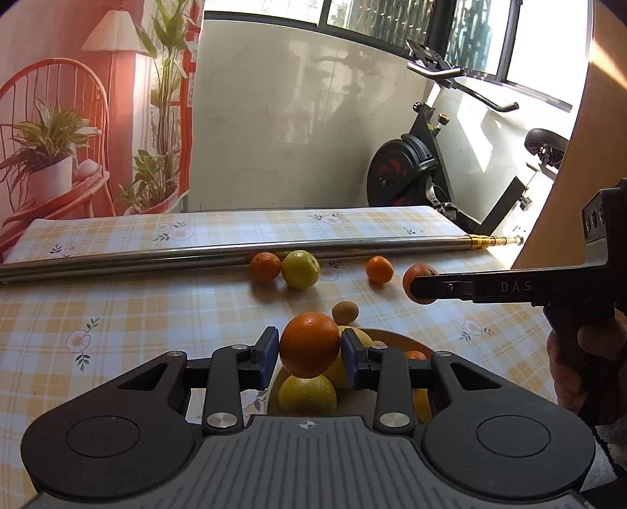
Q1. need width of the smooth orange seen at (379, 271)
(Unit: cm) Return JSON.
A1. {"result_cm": 3.8}

